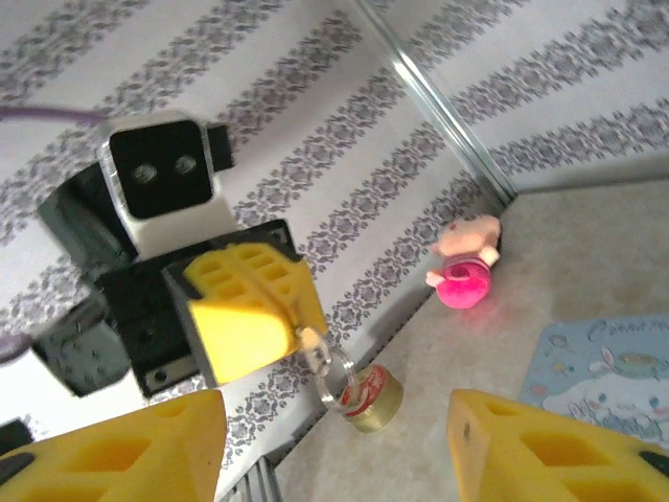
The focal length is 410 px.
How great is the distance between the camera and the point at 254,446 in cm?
78.4

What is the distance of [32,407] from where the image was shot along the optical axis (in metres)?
0.629

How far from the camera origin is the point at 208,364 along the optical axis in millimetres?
154

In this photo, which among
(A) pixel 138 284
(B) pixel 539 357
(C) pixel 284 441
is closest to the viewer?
(A) pixel 138 284

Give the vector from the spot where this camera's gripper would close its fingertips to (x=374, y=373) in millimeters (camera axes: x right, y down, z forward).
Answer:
(60, 161, 560)

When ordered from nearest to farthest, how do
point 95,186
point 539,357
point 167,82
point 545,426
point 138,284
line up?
point 545,426, point 138,284, point 95,186, point 539,357, point 167,82

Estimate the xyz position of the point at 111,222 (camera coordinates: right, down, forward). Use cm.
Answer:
(-13.6, -1.7, 24.5)

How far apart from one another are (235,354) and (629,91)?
24.43 inches

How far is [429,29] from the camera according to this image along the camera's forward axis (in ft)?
2.305

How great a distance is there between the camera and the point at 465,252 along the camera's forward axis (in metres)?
0.671

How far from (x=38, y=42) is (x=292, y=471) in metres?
0.806

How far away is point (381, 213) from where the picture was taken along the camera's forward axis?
2.714 feet

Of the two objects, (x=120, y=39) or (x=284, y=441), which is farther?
(x=284, y=441)

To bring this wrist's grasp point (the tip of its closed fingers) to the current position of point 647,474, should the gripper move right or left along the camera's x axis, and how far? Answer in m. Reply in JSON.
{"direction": "right", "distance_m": 0.044}

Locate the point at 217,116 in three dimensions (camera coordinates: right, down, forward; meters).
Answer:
(-0.211, -0.238, 0.723)

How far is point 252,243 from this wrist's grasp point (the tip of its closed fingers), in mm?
114

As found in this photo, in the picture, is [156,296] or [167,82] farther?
[167,82]

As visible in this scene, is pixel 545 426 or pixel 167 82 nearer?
pixel 545 426

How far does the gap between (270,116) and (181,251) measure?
606 mm

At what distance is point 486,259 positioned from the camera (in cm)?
64.8

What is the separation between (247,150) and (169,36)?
0.227m

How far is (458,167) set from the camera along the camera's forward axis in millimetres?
868

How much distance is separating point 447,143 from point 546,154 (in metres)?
0.199

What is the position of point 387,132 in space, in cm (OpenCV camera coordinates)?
(10.1, -23.7, 81.6)

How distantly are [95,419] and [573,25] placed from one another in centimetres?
90.4

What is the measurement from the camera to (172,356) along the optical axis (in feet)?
0.660

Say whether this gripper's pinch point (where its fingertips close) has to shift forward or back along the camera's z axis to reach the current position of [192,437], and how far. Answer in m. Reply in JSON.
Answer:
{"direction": "back", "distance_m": 0.020}
